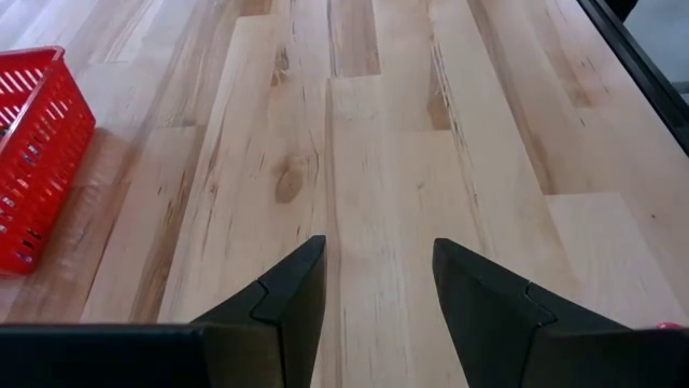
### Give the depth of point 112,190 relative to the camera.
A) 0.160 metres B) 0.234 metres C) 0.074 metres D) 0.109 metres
B

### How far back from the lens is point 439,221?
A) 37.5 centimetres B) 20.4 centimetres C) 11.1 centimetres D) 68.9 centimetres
B

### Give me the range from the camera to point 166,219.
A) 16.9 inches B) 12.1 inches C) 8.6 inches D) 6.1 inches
C

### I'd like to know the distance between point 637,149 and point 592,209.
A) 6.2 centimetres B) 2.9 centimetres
A

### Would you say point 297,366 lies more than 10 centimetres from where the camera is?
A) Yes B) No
B

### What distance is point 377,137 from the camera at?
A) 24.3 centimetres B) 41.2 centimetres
A

